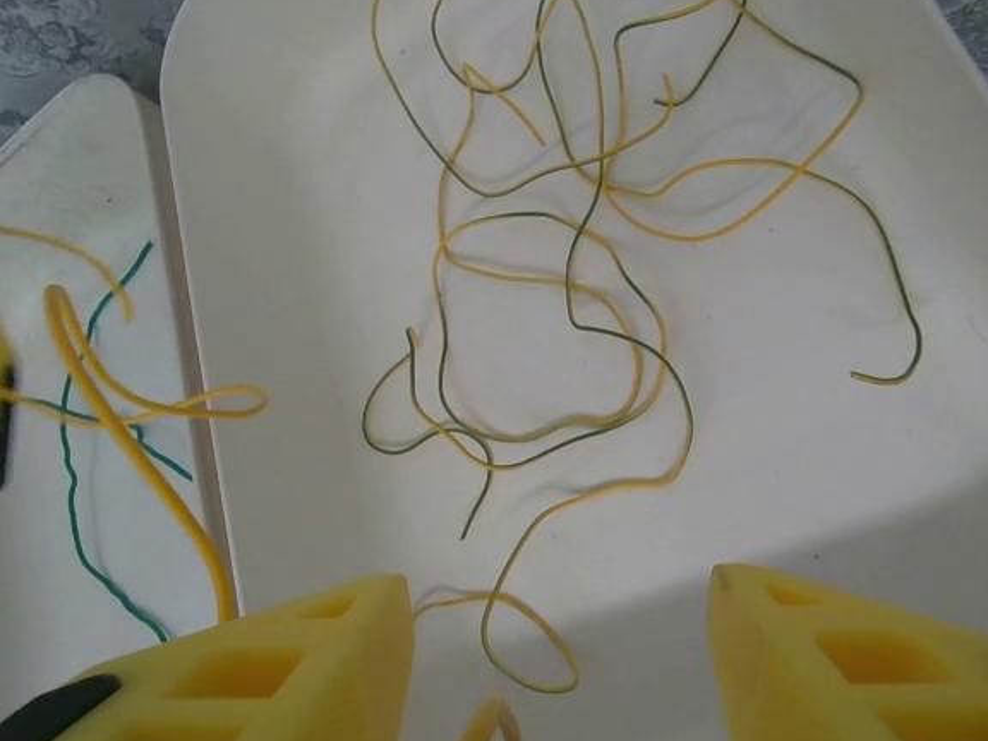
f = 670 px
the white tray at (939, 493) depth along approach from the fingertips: 9.4 cm
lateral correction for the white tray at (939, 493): Right
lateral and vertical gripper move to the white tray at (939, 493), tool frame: Right 11.7 cm / down 5.4 cm
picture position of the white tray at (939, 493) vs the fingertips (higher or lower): Higher
